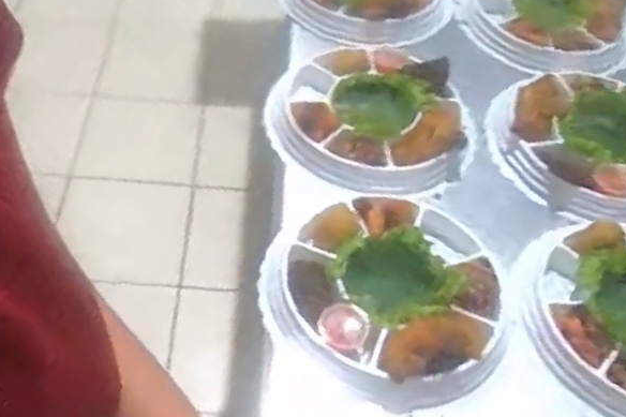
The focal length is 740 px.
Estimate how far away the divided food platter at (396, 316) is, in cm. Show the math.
Opposite edges: (258, 302), (503, 302)
Actual size ≈ 21.5 cm
Size in pixels = 503 - 258 = 245 px
Distance = focal length · actual size / size in pixels = 740 · 21.5 / 245 = 64.9 cm
